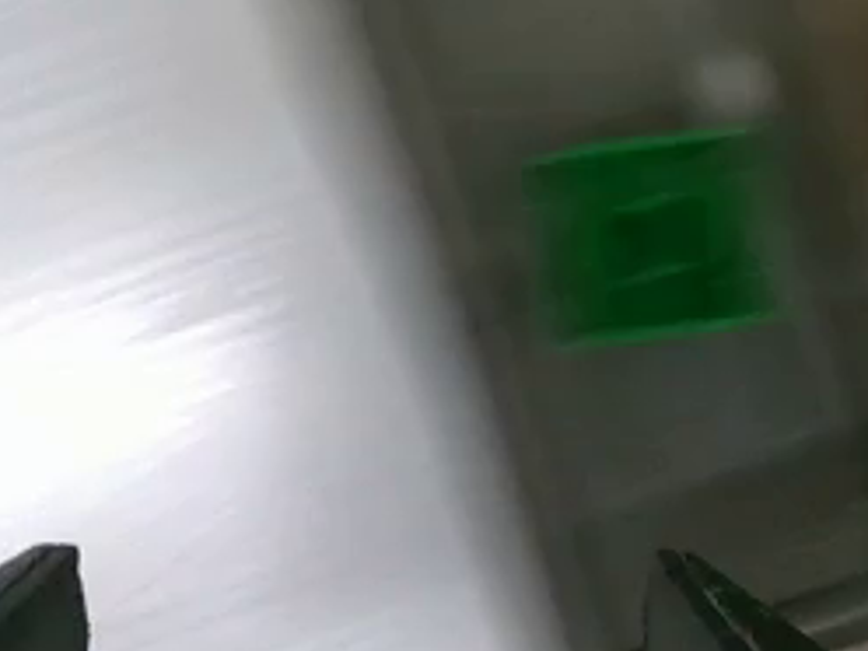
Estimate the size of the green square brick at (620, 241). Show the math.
Real span: about 3.8 cm
Endpoints: (542, 251), (757, 224)
Span in pixels = sqrt((757 - 542)^2 + (251 - 224)^2) = 217 px
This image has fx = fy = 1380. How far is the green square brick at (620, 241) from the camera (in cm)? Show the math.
Distance from the camera = focal length * real span / span in pixels = 1380 * 3.8 / 217 = 24.2 cm
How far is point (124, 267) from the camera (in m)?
0.245
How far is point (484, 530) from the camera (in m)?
0.252
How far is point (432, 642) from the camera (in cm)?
25.5
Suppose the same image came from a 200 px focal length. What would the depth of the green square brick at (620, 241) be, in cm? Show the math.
Distance from the camera = focal length * real span / span in pixels = 200 * 3.8 / 217 = 3.5 cm
